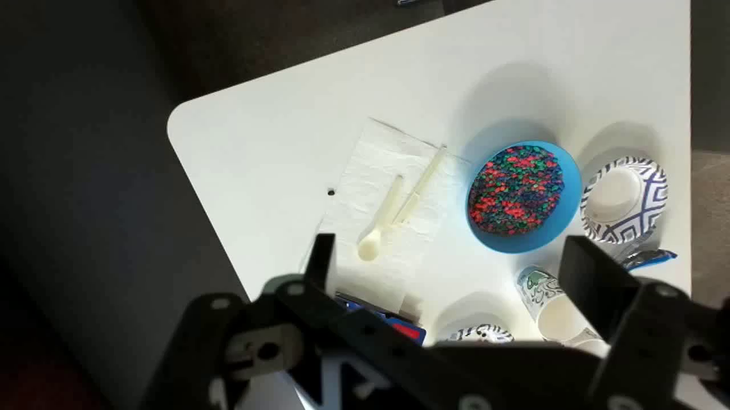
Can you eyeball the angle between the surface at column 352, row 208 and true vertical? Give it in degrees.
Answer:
90
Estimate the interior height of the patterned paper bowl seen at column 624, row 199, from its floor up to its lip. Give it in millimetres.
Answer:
34
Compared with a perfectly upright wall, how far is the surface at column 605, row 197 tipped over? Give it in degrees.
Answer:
90
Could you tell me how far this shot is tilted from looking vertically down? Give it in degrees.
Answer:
22
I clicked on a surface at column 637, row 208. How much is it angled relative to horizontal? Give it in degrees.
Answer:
43
